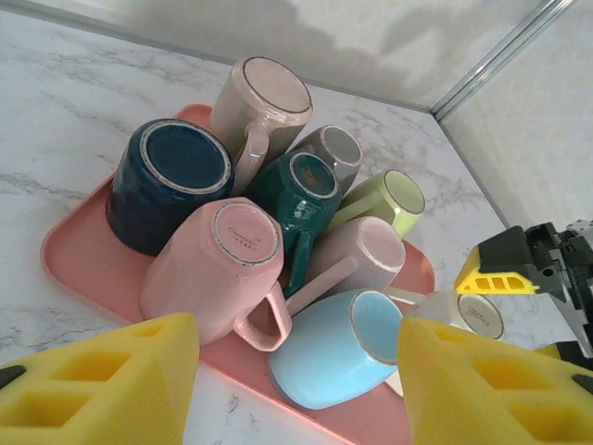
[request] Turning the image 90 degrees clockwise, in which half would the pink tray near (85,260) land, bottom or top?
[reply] Top
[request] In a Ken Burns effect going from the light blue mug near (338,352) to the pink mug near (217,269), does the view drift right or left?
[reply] Left
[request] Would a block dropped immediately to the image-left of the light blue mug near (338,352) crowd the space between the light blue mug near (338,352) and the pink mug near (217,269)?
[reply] Yes
